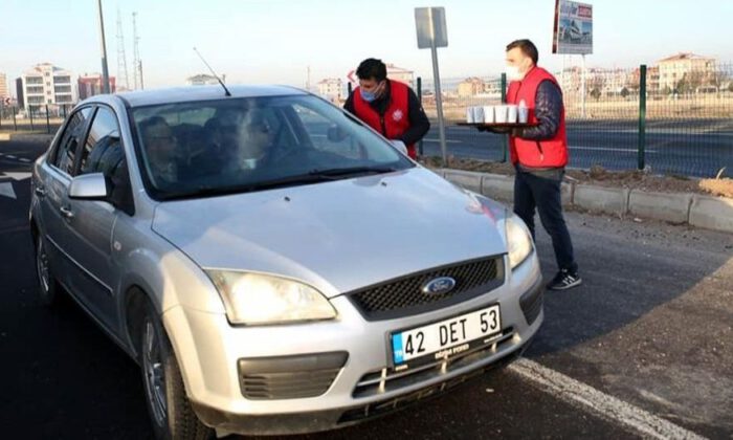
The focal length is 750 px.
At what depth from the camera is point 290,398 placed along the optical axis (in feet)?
9.05

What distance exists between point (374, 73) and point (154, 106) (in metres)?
2.25

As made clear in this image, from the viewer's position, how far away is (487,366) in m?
3.11

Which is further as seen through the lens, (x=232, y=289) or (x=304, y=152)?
(x=304, y=152)

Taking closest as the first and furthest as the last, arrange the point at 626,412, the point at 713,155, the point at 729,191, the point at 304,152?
the point at 626,412
the point at 304,152
the point at 729,191
the point at 713,155

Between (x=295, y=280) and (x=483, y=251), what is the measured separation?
0.82m

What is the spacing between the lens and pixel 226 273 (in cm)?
286

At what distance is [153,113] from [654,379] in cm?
302

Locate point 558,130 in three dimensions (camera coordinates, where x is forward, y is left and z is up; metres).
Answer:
(5.18, -1.34, 0.62)

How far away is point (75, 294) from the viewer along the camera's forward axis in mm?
4539

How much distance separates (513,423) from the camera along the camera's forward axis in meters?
3.36

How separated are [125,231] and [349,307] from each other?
1.33m

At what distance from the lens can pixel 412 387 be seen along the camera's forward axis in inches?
113

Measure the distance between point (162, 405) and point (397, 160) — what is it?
1897 mm

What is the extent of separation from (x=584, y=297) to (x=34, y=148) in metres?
23.0

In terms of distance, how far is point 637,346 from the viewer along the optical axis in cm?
426

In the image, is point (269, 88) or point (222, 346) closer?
point (222, 346)

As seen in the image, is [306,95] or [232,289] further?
[306,95]

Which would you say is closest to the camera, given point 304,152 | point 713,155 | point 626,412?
point 626,412

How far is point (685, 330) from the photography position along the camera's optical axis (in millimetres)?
4488

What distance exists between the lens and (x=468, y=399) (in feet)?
11.9

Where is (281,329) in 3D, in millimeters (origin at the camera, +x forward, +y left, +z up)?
(2748, 315, -403)

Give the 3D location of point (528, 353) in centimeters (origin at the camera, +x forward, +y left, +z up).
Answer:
(417, -91, -75)
